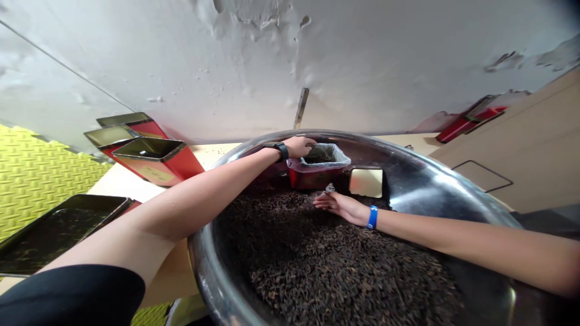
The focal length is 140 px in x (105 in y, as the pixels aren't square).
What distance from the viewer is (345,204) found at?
0.331m

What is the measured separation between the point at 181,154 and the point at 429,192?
0.666 m

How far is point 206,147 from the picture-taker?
625 millimetres

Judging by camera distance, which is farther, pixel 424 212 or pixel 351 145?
pixel 351 145

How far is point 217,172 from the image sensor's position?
221 mm

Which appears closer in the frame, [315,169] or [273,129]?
[315,169]

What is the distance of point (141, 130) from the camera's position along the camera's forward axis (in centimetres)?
47.5

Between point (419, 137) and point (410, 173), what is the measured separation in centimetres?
75.9

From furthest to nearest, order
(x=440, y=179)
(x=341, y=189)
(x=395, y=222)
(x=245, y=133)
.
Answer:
(x=245, y=133)
(x=341, y=189)
(x=440, y=179)
(x=395, y=222)

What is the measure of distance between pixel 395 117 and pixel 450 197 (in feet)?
2.210

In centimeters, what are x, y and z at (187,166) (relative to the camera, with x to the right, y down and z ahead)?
(-27.9, 1.5, 41.1)

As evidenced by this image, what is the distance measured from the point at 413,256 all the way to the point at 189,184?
42.0 centimetres

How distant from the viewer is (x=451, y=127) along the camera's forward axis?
0.843 m

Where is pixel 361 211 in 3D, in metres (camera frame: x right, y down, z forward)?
(0.166, 0.137, 0.302)

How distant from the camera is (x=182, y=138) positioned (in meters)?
0.626

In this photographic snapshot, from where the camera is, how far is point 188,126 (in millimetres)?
594

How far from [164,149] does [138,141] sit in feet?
0.252

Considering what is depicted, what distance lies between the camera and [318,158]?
445 millimetres

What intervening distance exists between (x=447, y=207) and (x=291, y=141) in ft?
1.373

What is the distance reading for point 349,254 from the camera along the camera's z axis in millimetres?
254

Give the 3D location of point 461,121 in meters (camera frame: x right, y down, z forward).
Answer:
(1.002, -0.307, 0.794)

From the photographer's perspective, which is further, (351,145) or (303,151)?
(351,145)

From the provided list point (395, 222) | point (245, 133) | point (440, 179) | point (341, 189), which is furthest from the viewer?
point (245, 133)
